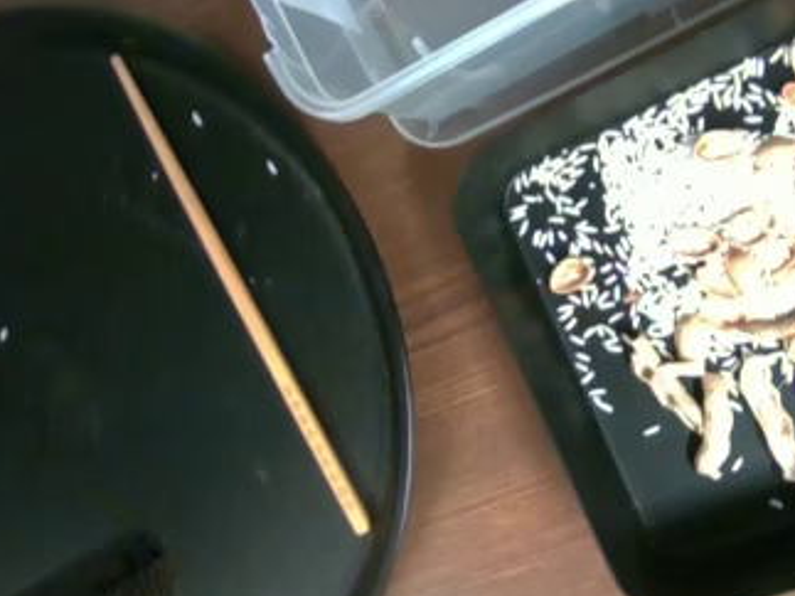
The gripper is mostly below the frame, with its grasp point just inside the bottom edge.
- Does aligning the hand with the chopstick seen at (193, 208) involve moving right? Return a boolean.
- False
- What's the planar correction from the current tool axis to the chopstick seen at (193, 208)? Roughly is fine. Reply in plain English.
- Aligning the claw with the chopstick seen at (193, 208) in the gripper's frame takes 14 centimetres left and 5 centimetres down.
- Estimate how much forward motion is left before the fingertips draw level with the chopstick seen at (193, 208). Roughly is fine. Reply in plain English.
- Moving straight along its axis, the tool tip reaches the level of the chopstick seen at (193, 208) after 27 centimetres.
